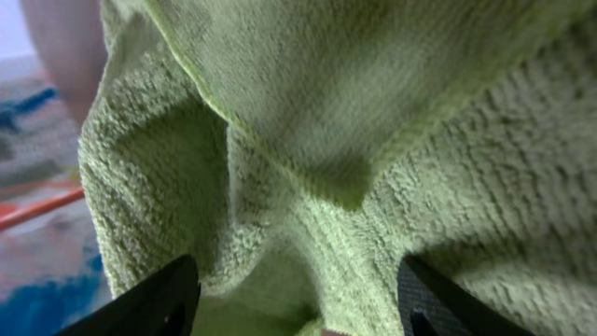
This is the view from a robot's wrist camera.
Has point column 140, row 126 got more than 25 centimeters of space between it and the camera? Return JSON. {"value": false}
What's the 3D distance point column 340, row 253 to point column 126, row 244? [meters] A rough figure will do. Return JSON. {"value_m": 0.09}
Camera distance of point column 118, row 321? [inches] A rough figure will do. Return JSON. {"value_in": 2}
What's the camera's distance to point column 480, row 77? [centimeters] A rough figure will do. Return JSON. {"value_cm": 6}
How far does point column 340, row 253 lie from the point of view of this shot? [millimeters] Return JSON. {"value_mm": 114}
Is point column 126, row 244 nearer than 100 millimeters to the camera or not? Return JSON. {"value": false}
